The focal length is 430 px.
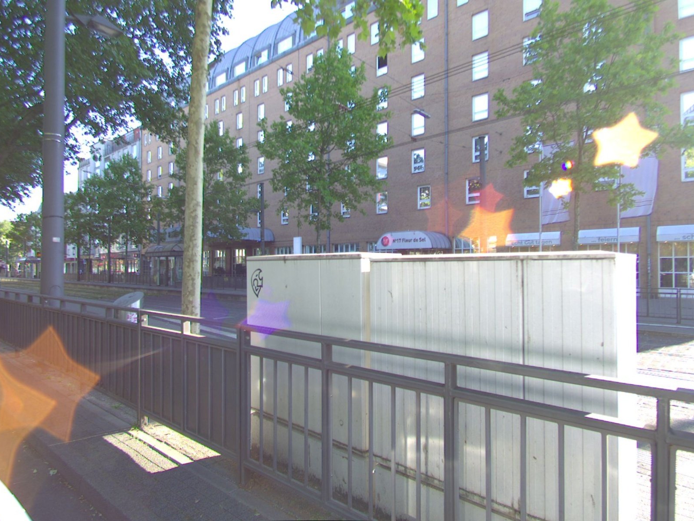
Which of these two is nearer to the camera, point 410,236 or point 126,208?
point 410,236

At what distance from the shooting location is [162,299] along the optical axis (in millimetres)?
24294

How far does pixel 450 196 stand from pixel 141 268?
50868mm

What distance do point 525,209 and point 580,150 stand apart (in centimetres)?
1449

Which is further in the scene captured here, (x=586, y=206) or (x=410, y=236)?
(x=410, y=236)

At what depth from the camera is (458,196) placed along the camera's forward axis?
30875 millimetres

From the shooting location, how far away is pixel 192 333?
9.42 meters

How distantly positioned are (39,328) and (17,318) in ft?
3.53

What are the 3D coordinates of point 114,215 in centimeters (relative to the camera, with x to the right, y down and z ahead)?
(-2137, -397, 3856)

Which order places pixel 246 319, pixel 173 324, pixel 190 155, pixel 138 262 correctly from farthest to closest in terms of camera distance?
pixel 138 262 → pixel 246 319 → pixel 173 324 → pixel 190 155

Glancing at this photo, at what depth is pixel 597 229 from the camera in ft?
83.1

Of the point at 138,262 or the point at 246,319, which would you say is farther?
the point at 138,262

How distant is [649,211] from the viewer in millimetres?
19651

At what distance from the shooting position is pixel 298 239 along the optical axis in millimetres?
41062

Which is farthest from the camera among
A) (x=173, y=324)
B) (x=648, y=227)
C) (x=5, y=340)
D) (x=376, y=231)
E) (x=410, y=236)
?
(x=376, y=231)

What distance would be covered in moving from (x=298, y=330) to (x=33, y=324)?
6.37 m

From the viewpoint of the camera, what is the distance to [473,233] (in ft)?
98.8

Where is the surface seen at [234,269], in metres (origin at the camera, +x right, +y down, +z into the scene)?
(-12.01, 0.97, 45.61)

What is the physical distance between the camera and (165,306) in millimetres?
19351

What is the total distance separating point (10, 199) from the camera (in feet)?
128

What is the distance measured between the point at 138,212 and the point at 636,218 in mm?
38392

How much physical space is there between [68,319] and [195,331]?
5.05 metres

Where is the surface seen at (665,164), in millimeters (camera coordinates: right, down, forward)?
(16579, -4863, 23566)
